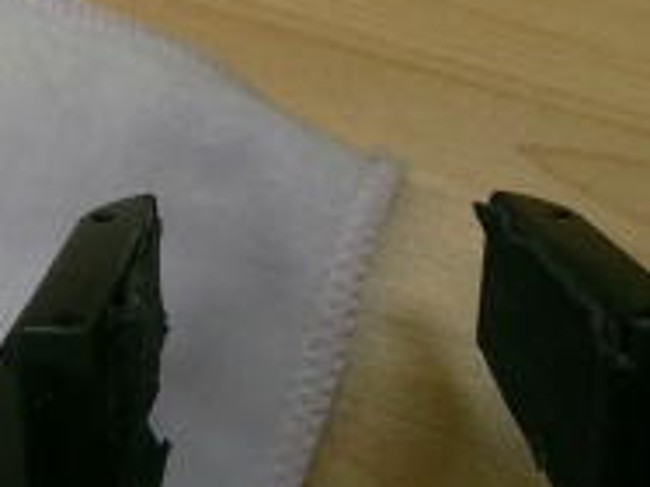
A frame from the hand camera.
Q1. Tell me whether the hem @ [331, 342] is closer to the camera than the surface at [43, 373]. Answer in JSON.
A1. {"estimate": false}

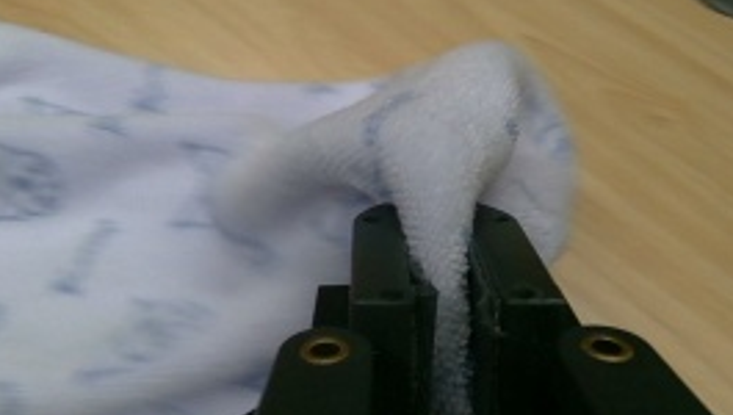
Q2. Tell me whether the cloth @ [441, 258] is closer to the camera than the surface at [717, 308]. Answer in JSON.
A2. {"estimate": true}

